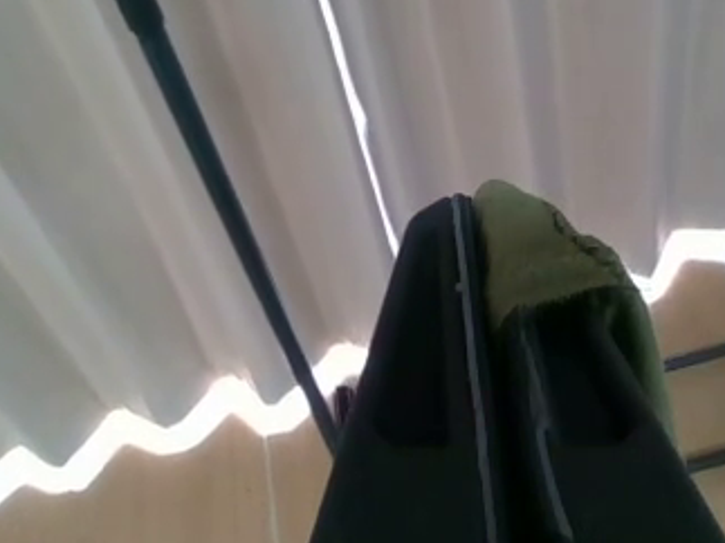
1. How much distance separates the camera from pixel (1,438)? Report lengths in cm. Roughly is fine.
Pixel (1,438) is at a depth of 124 cm.
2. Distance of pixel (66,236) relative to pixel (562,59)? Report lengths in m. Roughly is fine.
The straight-line distance between pixel (562,59) and pixel (66,236) is 0.67 m.
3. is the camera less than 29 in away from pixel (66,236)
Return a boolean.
False
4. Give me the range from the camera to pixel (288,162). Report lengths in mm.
The estimated depth of pixel (288,162) from the camera is 952 mm.
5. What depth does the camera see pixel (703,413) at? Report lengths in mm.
Pixel (703,413) lies at roughly 1031 mm from the camera.
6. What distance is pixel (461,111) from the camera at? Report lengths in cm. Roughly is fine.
Pixel (461,111) sits 93 cm from the camera.
